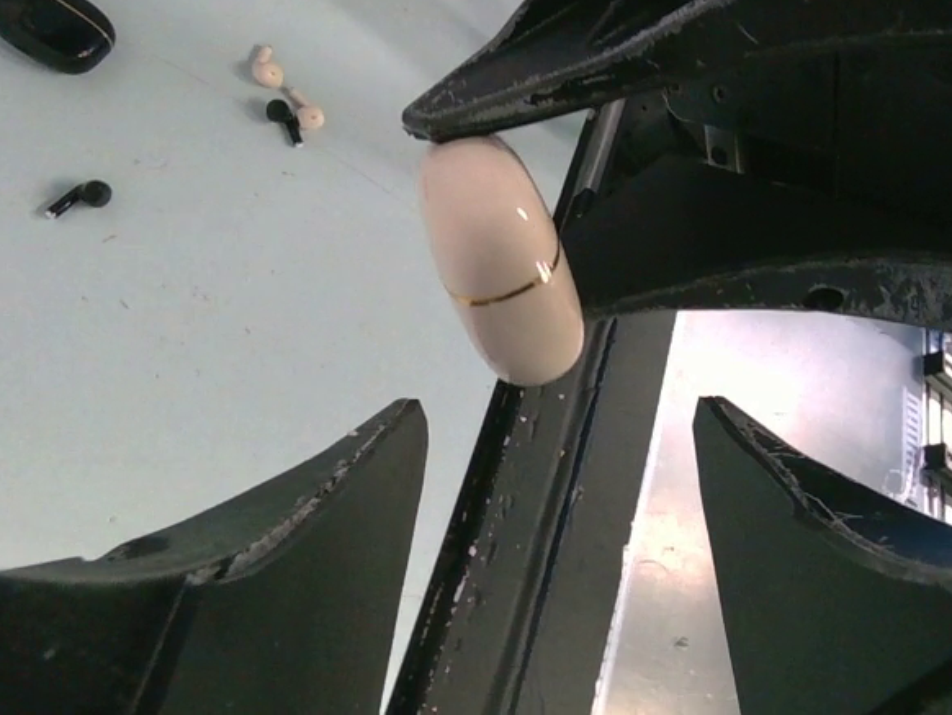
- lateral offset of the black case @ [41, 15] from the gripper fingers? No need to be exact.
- Left: 11 in.
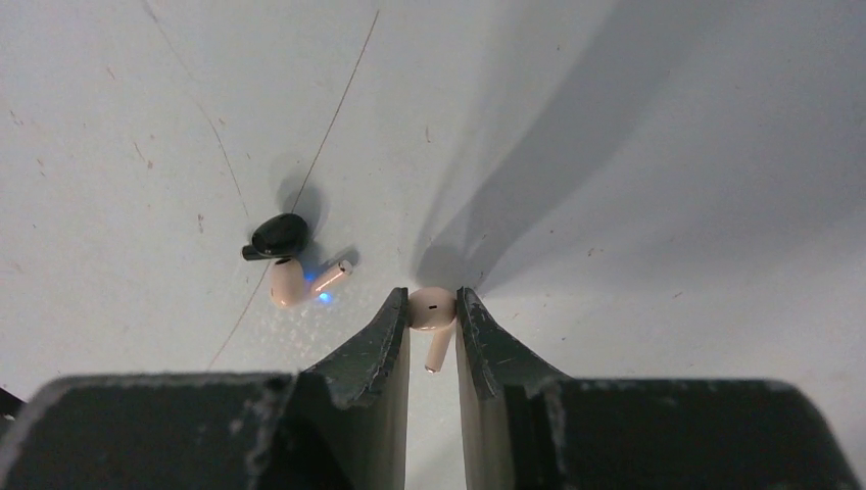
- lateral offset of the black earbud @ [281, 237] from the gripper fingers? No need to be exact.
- Left: 2 in.
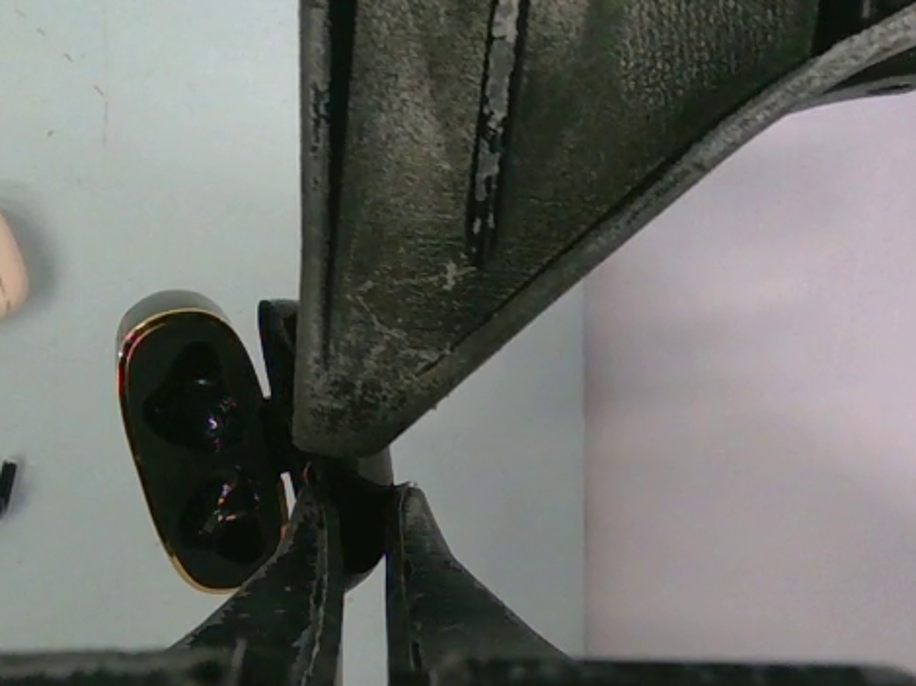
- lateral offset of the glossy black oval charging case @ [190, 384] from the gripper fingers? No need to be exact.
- Left: 1 in.
